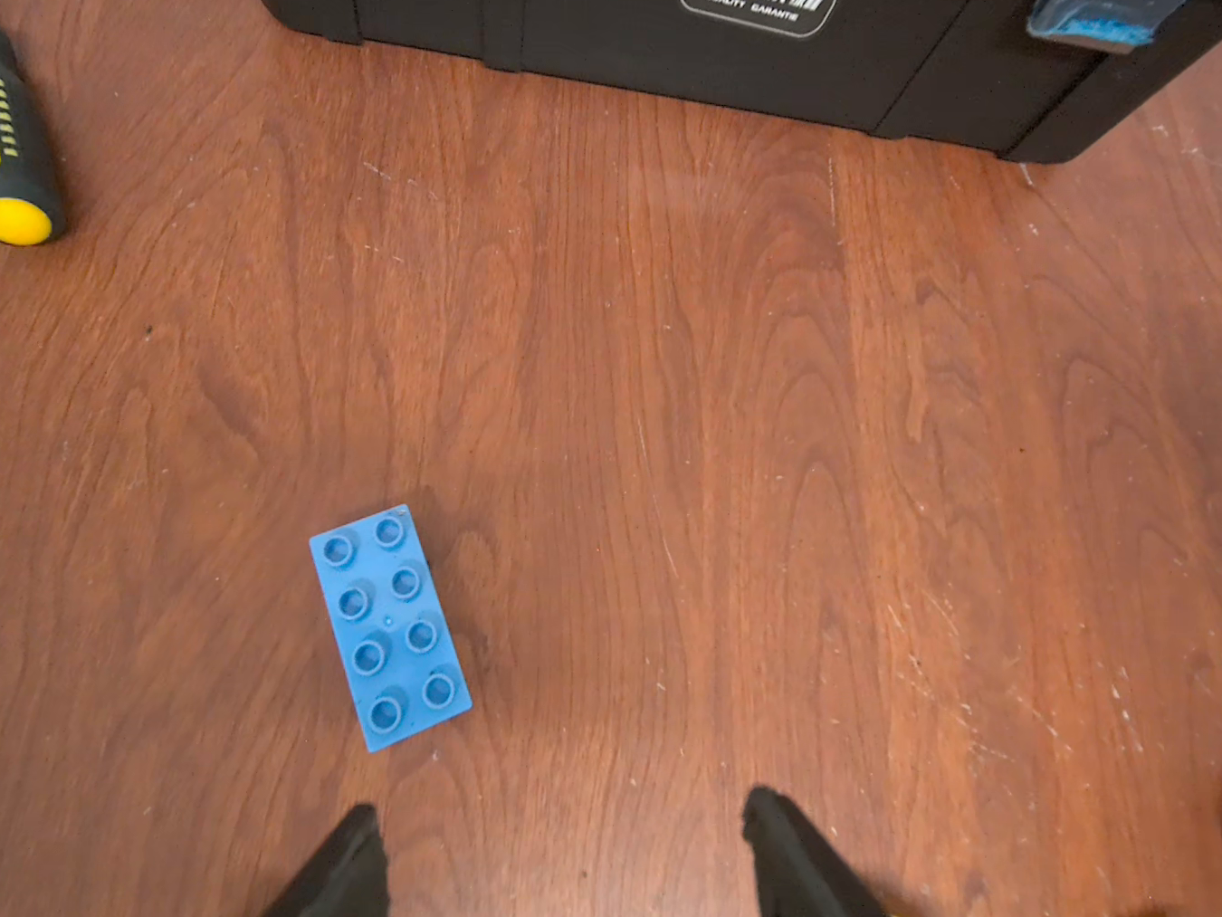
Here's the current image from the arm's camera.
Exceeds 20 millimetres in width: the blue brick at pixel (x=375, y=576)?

yes

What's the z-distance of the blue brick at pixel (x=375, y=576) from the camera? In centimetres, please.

approximately 18.6 centimetres

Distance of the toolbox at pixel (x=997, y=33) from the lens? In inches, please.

approximately 9.1 inches

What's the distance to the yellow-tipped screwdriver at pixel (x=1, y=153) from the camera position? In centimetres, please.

approximately 19.9 centimetres

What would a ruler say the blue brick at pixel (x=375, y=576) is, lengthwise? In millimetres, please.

approximately 62 millimetres

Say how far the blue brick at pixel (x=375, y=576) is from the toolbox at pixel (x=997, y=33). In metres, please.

approximately 0.291 metres

